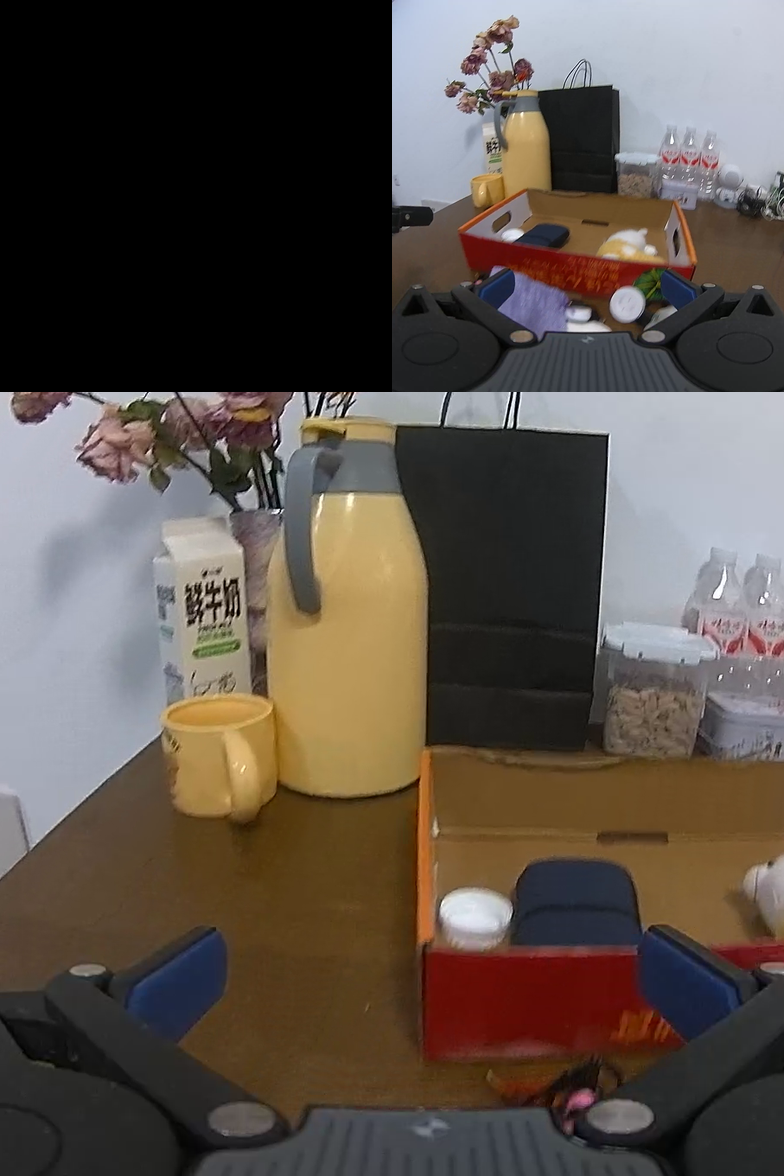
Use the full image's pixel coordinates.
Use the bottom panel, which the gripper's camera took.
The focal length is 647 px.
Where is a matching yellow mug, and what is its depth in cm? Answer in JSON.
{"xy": [218, 757], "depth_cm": 46.9}
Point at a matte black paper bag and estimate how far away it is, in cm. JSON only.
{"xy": [512, 584], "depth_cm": 60.4}
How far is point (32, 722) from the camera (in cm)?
80.7
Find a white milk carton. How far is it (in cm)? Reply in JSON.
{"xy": [202, 618], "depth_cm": 56.4}
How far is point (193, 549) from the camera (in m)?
0.545
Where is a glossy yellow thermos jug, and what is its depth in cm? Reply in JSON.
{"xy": [347, 627], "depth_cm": 48.5}
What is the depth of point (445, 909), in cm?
36.2
